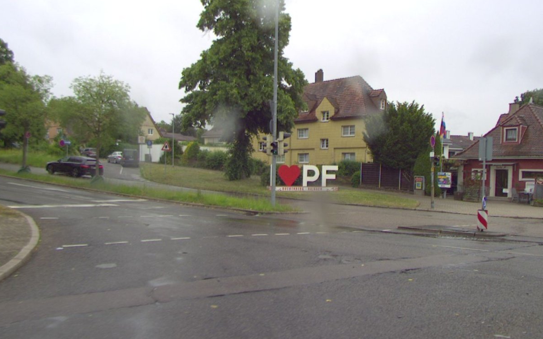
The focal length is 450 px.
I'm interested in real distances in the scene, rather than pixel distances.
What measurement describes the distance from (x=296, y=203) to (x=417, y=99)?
17196 mm

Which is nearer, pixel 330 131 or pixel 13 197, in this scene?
pixel 13 197

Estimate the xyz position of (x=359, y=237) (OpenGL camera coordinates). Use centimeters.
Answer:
(236, -178, -1218)

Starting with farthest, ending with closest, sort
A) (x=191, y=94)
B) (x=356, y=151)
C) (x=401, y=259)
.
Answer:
(x=356, y=151) > (x=191, y=94) > (x=401, y=259)

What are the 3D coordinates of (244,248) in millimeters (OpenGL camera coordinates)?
(-574, -1595, -9423)

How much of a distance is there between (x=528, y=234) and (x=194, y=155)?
145 ft

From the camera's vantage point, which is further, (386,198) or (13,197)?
(386,198)

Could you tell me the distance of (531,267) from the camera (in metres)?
8.78

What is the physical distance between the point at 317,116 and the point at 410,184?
1580 cm

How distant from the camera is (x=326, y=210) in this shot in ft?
66.4

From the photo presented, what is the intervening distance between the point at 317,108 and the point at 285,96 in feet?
53.3

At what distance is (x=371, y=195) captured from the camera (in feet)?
93.3

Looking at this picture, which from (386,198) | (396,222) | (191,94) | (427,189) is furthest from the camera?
(191,94)

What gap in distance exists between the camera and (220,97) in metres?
31.9

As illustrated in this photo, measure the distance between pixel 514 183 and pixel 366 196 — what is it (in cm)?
1374

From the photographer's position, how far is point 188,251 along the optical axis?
8.76 metres

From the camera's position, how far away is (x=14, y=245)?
27.4 ft

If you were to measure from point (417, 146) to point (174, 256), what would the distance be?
28.6m

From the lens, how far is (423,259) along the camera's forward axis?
9.07m

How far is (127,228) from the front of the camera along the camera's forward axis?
11503 mm

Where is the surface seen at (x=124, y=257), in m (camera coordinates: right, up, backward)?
(-2.64, -1.53, -7.99)

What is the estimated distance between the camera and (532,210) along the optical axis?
82.4 feet

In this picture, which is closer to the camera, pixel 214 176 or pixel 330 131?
pixel 214 176
